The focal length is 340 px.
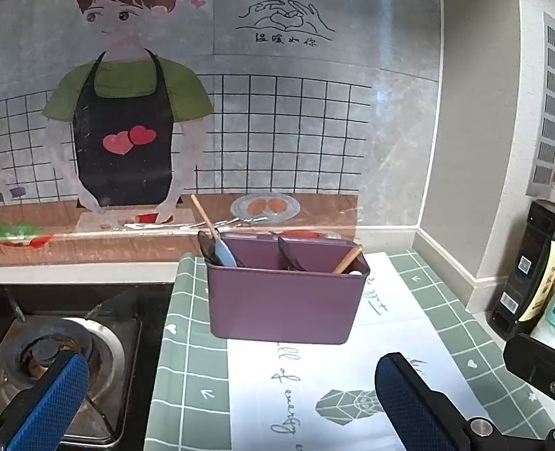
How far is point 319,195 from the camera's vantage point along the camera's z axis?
0.588m

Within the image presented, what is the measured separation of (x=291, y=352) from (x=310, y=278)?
10.2 cm

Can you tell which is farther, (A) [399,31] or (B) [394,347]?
(A) [399,31]

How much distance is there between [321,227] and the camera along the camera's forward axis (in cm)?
60.8

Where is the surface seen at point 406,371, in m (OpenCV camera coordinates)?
(0.041, 0.043, 0.093)

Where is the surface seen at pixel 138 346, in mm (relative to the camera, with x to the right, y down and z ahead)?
(-167, 146, 370)

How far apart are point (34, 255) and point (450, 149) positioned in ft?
2.556

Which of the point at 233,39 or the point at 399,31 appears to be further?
the point at 399,31

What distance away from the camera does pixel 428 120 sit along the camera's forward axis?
1.865 ft

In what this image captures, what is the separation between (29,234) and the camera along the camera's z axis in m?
0.502

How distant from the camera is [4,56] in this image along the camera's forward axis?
370mm

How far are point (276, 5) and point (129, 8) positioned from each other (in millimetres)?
220

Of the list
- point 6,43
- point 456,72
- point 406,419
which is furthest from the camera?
point 456,72

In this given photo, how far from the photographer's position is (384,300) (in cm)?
51.0

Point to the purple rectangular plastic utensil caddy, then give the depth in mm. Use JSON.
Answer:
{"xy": [285, 290], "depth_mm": 383}

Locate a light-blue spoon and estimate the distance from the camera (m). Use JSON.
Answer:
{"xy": [227, 252], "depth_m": 0.370}

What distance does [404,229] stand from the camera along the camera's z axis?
64.3 centimetres

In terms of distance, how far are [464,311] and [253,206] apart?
1.282 ft

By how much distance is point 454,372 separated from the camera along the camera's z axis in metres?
0.373

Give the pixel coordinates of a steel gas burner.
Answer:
(52,354)
